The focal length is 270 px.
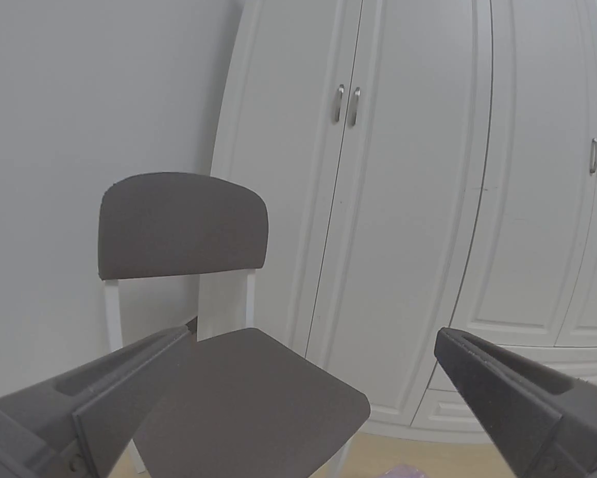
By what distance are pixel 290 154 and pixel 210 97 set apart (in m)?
0.576

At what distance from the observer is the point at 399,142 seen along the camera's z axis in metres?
0.649

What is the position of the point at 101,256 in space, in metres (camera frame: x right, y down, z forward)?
(-0.343, 0.039, 0.408)

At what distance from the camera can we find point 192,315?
1.166m

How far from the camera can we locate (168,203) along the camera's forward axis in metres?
0.478

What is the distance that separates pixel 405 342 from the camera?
743mm

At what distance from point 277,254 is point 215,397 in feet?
1.447

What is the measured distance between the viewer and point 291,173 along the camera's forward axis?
29.13 inches

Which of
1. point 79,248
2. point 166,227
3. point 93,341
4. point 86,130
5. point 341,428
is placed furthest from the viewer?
point 93,341

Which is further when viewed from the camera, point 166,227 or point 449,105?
point 449,105

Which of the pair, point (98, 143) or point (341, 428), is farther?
point (98, 143)

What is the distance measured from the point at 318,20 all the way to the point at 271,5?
7.05 inches

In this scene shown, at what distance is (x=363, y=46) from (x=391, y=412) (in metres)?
1.151

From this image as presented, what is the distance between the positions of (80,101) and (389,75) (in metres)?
0.831

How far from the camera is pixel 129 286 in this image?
842 mm

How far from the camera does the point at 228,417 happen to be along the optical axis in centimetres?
39.6

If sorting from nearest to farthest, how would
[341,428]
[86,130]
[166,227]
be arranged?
[341,428]
[166,227]
[86,130]

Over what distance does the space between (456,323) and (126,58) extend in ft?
3.995

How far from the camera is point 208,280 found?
2.856ft

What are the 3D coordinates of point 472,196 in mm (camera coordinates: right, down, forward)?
(463, -102, 624)

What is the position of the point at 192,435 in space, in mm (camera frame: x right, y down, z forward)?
(-159, 300, 345)

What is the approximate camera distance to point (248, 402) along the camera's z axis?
43.7 centimetres
